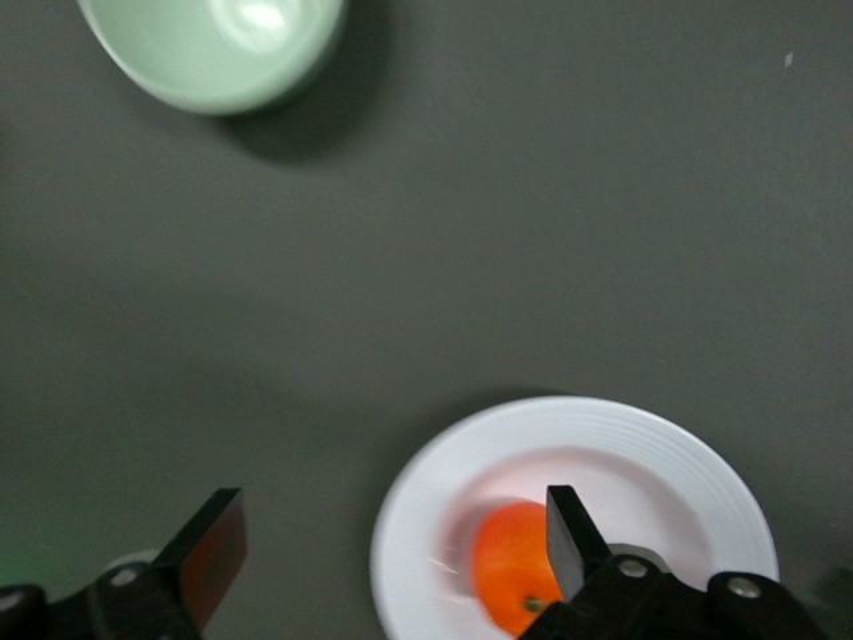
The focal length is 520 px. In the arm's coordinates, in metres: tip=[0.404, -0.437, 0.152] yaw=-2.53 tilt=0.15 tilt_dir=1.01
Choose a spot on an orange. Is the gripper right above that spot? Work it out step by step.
Orange: pixel (513, 579)
Spot straight below the gripper: (448, 390)
Offset right in the picture ~ 0.039 m
Offset up in the picture ~ -0.084 m
Picture right, in the arm's axes = (cos(yaw), sin(yaw)) = (cos(-2.53), sin(-2.53)) = (-0.819, -0.574)
Picture up, in the arm's axes = (-sin(yaw), cos(yaw)) = (0.574, -0.819)
Move = offset right * picture right + offset up * picture up = 0.039 * (-0.819, -0.574) + (-0.084) * (0.574, -0.819) = (-0.080, 0.046) m
Target = tip + move = (0.404, -0.437) + (-0.080, 0.046) = (0.324, -0.391) m
Length of the move = sqrt((-0.080)**2 + 0.046**2) = 0.092 m
Lined up (within 0.02 m)? 0.092 >= 0.02, so no
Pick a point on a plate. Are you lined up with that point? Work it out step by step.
Plate: pixel (656, 490)
Spot straight below the gripper: (448, 390)
Offset right in the picture ~ 0.119 m
Offset up in the picture ~ -0.049 m
Picture right, in the arm's axes = (cos(yaw), sin(yaw)) = (cos(-2.53), sin(-2.53)) = (-0.819, -0.574)
Picture up, in the arm's axes = (-sin(yaw), cos(yaw)) = (0.574, -0.819)
Move = offset right * picture right + offset up * picture up = 0.119 * (-0.819, -0.574) + (-0.049) * (0.574, -0.819) = (-0.126, -0.028) m
Target = tip + move = (0.404, -0.437) + (-0.126, -0.028) = (0.278, -0.465) m
Length of the move = sqrt((-0.126)**2 + (-0.028)**2) = 0.129 m
Lined up (within 0.02 m)? 0.129 >= 0.02, so no
